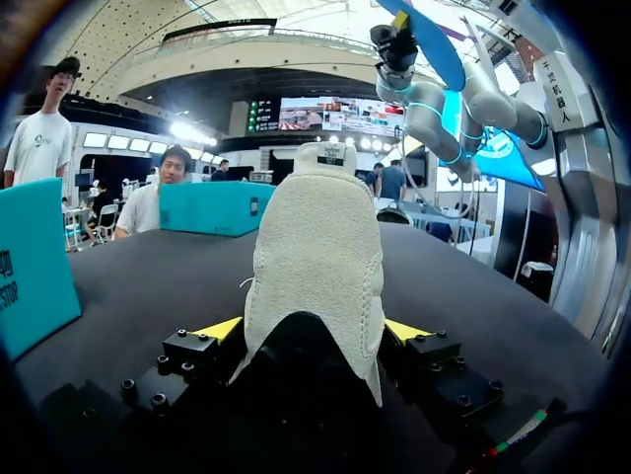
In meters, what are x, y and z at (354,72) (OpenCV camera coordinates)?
(1.121, -4.644, 4.255)

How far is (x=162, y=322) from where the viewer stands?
0.146m

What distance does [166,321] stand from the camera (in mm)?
150

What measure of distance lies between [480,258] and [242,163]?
624.3 cm

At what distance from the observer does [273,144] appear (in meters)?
5.676

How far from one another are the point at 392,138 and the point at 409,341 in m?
6.511

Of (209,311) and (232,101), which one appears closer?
(209,311)

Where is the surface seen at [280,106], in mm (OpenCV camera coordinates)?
(-1003, -4113, 5314)

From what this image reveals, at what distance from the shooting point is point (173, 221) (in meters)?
0.515

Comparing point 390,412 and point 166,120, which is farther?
point 166,120

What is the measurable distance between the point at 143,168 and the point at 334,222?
23.571ft

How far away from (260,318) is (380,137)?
6457mm

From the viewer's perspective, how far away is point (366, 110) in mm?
5122

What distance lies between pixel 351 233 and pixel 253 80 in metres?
6.829

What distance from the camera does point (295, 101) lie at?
523.8 centimetres

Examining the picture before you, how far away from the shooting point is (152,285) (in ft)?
0.673

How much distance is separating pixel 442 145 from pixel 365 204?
595mm

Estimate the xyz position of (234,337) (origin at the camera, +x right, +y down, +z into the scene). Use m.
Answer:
(-0.034, 0.041, 0.078)

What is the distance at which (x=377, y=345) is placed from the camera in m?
0.072

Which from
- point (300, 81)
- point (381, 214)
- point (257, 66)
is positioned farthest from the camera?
point (300, 81)

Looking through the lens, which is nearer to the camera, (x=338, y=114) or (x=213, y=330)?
(x=213, y=330)

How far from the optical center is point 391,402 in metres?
0.095

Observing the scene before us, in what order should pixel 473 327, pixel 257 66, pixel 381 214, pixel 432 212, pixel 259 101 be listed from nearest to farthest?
pixel 473 327
pixel 381 214
pixel 432 212
pixel 257 66
pixel 259 101
